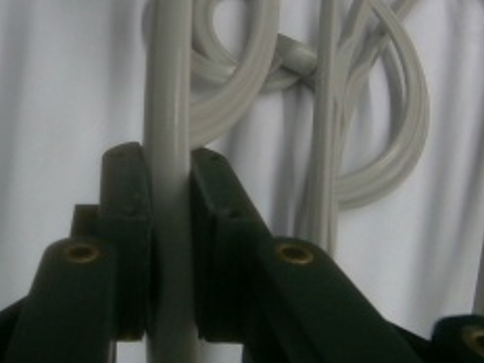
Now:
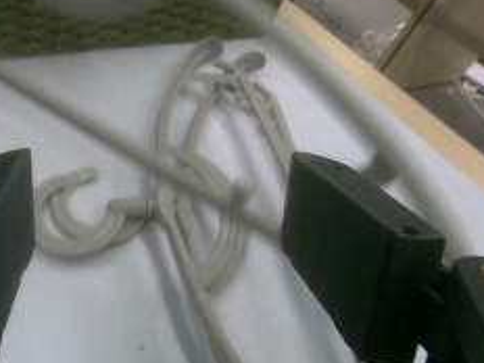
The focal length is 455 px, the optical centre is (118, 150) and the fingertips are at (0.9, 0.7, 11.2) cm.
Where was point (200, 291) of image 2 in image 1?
[329, 200]
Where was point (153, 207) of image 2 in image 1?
[315, 67]
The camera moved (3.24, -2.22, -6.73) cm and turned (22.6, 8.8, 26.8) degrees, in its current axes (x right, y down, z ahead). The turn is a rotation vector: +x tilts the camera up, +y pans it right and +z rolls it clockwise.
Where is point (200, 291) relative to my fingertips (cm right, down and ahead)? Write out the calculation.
Same point in image 1: (329, 200)
Lens distortion: small
Without the rotation = (329, 200) rotated by (-22.6, -8.8, -26.8) degrees = (306, 291)
Shift in x = 306 - 200 = 106 px
Pixels from centre = 306 - 118 = 188 px
Depth = (focal length * move right - pixels from centre * move ahead) / shift = (455 * 3.24 - 188 * (-6.73)) / 106 = (1474.2 - (-1265.24)) / 106 = 2739.44 / 106 = 25.8 cm
Right of the camera = (x - centre x) * depth / focal length = (200 - 118) * 25.8 / 455 = 4.6 cm
Down from the camera = (y - centre y) * depth / focal length = (291 - 150) * 25.8 / 455 = 8.0 cm
Offset = (right, down, depth) - fingertips = (4.6, 8.0, 25.8) - (0.9, 0.7, 11.2) = (3.7, 7.3, 14.6) cm
Is that point where the fingertips would close? no
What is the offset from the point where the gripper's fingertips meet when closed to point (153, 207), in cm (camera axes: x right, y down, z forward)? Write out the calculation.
Same point in image 1: (315, 67)
Lens distortion: small
Without the rotation = (315, 67) rotated by (-22.6, -8.8, -26.8) degrees = (221, 183)
Shift in x = 221 - 153 = 68 px
Pixels from centre = 221 - 118 = 103 px
Depth = (focal length * move right - pixels from centre * move ahead) / shift = (455 * 3.24 - 103 * (-6.73)) / 68 = (1474.2 - (-693.19)) / 68 = 2167.39 / 68 = 31.9 cm
Right of the camera = (x - centre x) * depth / focal length = (153 - 118) * 31.9 / 455 = 2.5 cm
Down from the camera = (y - centre y) * depth / focal length = (207 - 150) * 31.9 / 455 = 4.0 cm
Offset = (right, down, depth) - fingertips = (2.5, 4.0, 31.9) - (0.9, 0.7, 11.2) = (1.6, 3.3, 20.7) cm
Is that point where the fingertips would close? no
